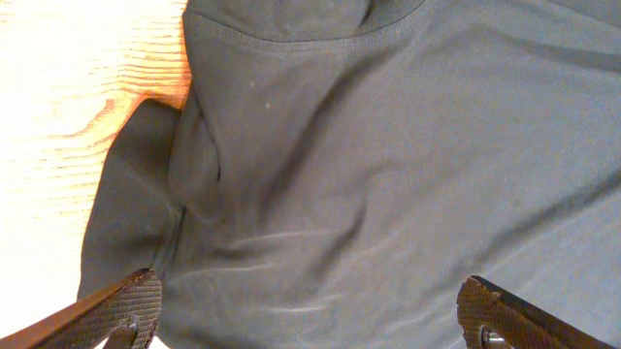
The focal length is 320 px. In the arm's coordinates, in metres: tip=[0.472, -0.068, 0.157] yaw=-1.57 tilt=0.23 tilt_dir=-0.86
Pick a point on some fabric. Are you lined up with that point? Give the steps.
Fabric: at (382, 161)
Where the gripper would land: (276, 156)
Offset right in the image: about 0.089 m
Offset up in the image: about -0.007 m
Image right, in the arm's axes = (cos(yaw), sin(yaw)) = (cos(-1.57), sin(-1.57)) = (0.001, -1.000)
Image up, in the arm's axes = (-sin(yaw), cos(yaw)) = (1.000, 0.001)
Move = offset right * image right + offset up * image up = 0.089 * (0.001, -1.000) + (-0.007) * (1.000, 0.001) = (-0.007, -0.089) m
New position = tip + move = (0.472, -0.068) + (-0.007, -0.089) = (0.465, -0.157) m
Distance to move = sqrt((-0.007)^2 + (-0.089)^2) = 0.089 m
Lined up (within 0.02 m)? 0.089 >= 0.02, so no
